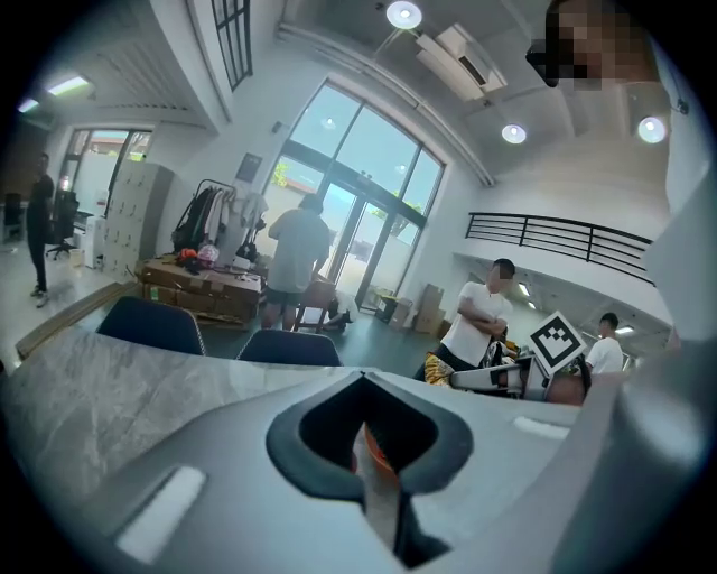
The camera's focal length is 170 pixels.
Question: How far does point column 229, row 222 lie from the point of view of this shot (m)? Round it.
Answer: 2.0 m

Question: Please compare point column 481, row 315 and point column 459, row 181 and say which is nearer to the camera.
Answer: point column 481, row 315

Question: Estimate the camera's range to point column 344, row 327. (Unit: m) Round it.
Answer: 2.7 m

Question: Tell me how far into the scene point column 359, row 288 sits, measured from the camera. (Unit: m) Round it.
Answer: 3.8 m

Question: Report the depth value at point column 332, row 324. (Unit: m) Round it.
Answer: 2.5 m

